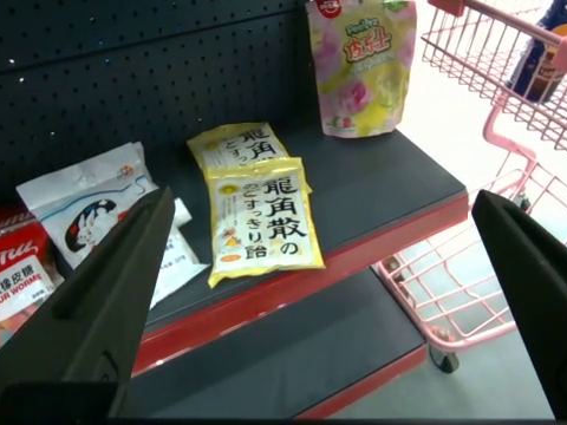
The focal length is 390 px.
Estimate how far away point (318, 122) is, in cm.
64.9
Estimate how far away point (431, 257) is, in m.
1.089
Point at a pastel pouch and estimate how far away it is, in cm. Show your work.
Location: (362, 28)
Endpoints: (314, 69), (409, 69)
Apparent span = 409 - 314 = 95 px
True span ≈ 14.6 cm
Distance = focal length × true span / apparent span = 390 × 14.6 / 95 = 59.9 cm
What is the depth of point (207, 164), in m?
0.549
